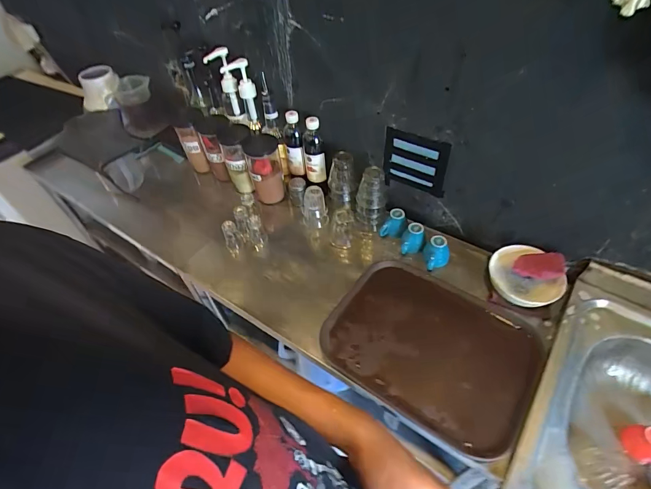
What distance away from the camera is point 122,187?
1045mm

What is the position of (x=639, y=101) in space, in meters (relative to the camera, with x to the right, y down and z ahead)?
(0.470, -0.214, 0.549)

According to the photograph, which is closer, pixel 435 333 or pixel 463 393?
pixel 463 393

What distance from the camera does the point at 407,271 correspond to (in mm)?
875

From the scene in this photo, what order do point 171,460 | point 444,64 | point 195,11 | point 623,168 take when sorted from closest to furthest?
point 171,460, point 623,168, point 444,64, point 195,11

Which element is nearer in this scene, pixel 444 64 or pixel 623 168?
pixel 623 168

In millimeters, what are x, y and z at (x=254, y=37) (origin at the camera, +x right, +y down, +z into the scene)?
(-166, -483, 854)

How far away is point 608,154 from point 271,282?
2.415ft

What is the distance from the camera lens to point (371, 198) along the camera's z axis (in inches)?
35.46

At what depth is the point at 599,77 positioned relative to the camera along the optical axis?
1.868 feet

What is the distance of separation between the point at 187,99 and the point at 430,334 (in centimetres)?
104.0

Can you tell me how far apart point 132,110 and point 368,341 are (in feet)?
3.287

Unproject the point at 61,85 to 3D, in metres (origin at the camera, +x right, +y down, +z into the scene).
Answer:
(-1.077, -0.648, 1.494)

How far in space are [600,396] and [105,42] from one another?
1646 mm

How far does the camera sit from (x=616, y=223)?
2.255 feet

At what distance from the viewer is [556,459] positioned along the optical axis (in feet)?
1.981

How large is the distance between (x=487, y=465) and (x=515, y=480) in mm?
43

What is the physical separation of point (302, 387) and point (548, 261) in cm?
63.6

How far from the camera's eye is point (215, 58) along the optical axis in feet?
2.943

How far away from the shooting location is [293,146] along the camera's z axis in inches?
38.63

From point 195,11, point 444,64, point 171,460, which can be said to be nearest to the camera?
point 171,460

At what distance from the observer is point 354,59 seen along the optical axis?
834 mm

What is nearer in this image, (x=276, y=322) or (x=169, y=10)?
(x=276, y=322)
